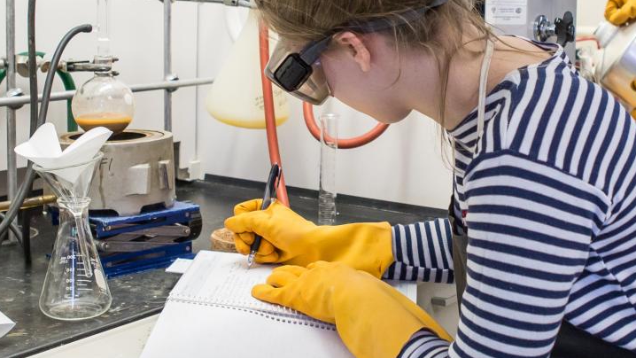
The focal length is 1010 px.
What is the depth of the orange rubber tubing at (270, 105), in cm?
178.3
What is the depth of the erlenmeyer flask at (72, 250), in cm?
130.8
